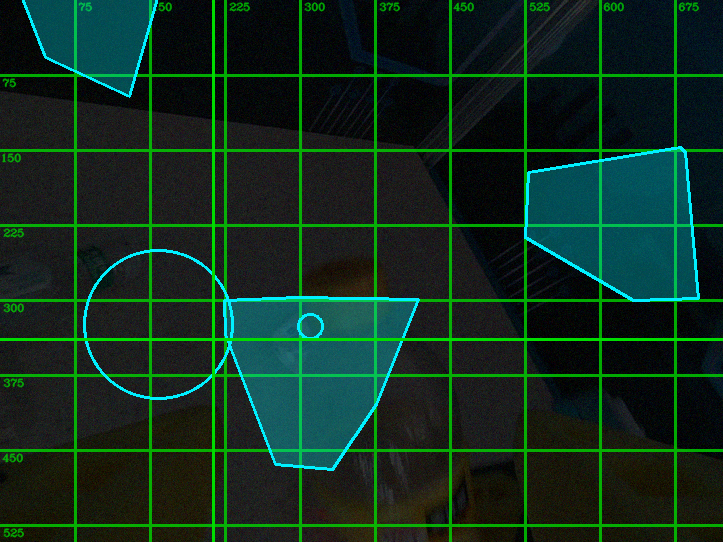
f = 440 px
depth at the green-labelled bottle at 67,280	13.5 inches
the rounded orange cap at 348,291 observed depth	5.6 inches
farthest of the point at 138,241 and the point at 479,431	The point at 479,431
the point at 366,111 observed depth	28.3 inches
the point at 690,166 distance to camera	22.9 inches
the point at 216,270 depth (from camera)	19.0 inches
